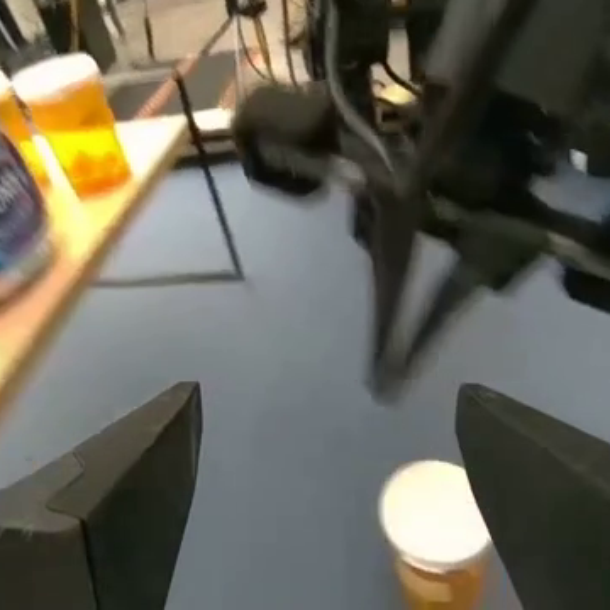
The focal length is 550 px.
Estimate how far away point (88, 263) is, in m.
0.274
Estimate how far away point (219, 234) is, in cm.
54.7
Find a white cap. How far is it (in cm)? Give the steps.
Position in the image: (432, 519)
Edges: (410, 463), (451, 571)
Apparent span = sqrt((451 - 410)**2 + (571 - 463)**2) = 116 px
Real span ~ 4.6 cm
Depth = focal length * real span / apparent span = 550 * 4.6 / 116 = 21.8 cm
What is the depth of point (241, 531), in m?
0.305
